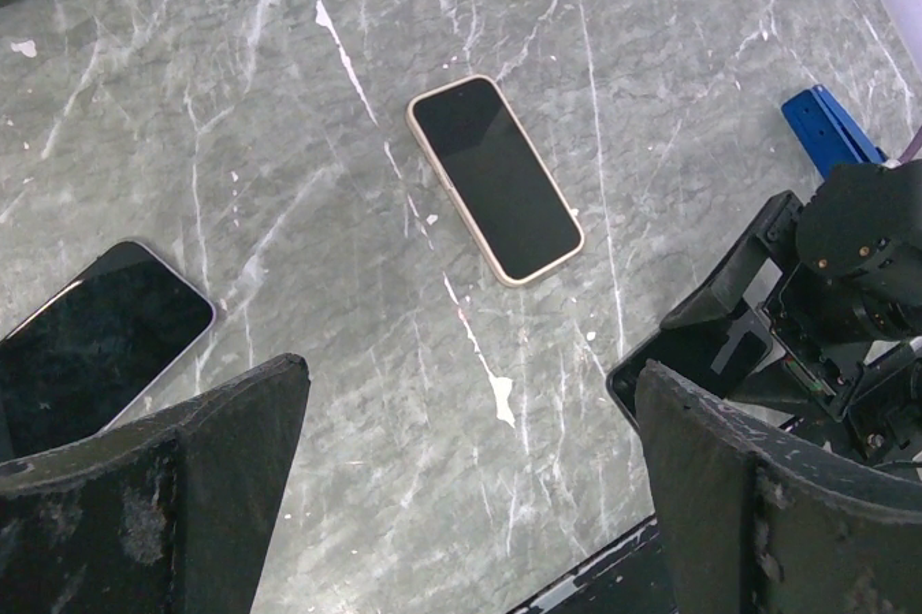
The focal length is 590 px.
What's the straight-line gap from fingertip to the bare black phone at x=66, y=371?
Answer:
Approximately 27.6 cm
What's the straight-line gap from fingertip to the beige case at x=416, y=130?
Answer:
Approximately 29.8 cm
